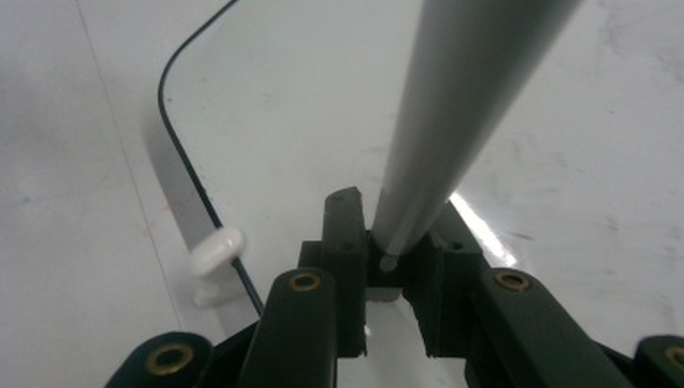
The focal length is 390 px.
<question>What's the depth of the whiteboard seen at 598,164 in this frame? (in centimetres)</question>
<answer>About 11 centimetres</answer>
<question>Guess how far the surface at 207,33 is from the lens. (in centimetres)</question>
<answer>About 20 centimetres</answer>
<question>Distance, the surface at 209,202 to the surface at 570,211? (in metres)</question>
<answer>About 0.13 metres</answer>
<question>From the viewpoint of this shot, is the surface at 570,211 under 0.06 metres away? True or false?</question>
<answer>False</answer>
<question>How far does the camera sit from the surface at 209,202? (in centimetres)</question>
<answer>About 16 centimetres</answer>
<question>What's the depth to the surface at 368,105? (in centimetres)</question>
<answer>About 14 centimetres</answer>
